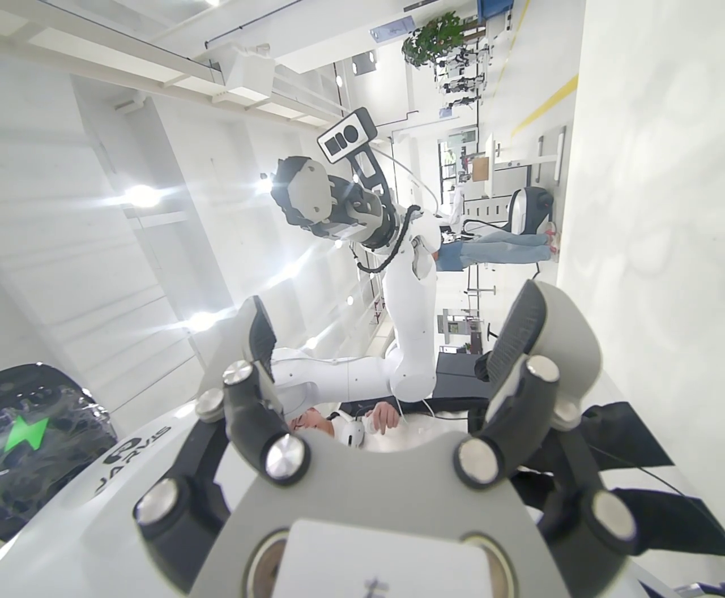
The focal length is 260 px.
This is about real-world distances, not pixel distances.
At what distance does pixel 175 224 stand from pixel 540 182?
16.458ft

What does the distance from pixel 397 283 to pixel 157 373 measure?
195.60 inches

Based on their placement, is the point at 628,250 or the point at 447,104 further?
the point at 447,104

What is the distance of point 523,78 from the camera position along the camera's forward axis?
10.703 ft

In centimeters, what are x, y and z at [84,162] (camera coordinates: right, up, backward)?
(-375.1, 146.4, -315.2)

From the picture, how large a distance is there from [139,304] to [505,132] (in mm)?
6152

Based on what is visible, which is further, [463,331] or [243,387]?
[463,331]

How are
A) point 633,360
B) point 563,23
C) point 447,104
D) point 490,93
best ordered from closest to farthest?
point 633,360 → point 563,23 → point 490,93 → point 447,104

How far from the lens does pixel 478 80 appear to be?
5245mm

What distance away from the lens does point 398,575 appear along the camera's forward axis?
4.3 cm

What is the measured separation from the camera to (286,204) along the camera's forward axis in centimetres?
21.8

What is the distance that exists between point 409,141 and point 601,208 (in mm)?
6860

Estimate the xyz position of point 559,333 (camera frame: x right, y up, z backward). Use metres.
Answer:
(0.054, -0.017, -0.078)

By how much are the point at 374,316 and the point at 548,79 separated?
616.9 cm

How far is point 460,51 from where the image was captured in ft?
16.31

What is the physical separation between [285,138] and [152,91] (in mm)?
2137

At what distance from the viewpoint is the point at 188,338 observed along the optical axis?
13.335 feet

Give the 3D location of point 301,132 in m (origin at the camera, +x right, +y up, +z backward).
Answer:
(-1.851, 3.268, -5.599)

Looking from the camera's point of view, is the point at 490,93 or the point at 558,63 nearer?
the point at 558,63

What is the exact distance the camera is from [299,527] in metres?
0.05

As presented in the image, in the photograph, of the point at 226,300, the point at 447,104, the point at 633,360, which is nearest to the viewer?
the point at 633,360

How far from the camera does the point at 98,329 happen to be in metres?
3.27

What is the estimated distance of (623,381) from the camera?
0.28 m
